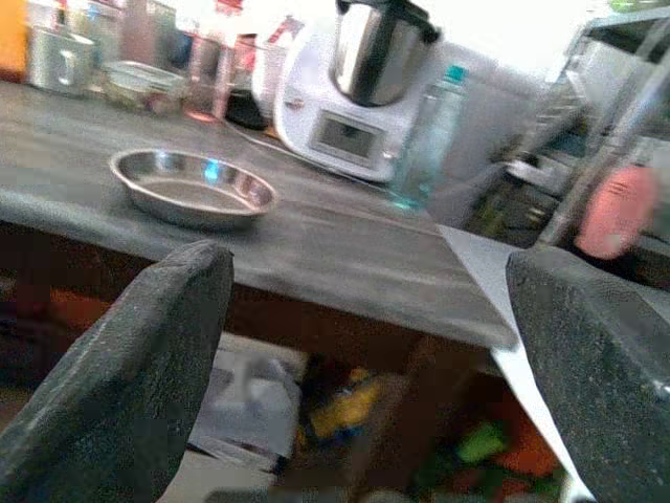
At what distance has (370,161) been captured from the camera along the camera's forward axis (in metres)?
0.742

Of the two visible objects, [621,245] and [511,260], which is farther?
[621,245]

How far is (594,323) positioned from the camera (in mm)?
68

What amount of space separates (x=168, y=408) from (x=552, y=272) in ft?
0.242

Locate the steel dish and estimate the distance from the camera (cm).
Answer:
(194, 187), 45.6 cm

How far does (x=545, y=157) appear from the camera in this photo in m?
0.846

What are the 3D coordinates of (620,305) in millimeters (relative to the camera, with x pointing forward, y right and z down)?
(69, 47, 10)

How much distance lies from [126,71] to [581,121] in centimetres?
82.5

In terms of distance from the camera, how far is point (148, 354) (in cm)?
6.1

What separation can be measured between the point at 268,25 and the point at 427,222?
57.1 cm

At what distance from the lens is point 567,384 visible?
0.077m

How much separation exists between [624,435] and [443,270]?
44.6cm

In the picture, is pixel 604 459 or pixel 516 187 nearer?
pixel 604 459

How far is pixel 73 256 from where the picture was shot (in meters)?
0.361

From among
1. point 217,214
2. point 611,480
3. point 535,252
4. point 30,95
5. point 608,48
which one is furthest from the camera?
point 608,48

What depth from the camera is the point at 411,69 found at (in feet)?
2.575

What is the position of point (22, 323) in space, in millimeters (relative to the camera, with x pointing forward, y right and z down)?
(923, -684, 178)

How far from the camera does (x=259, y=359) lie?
924 mm
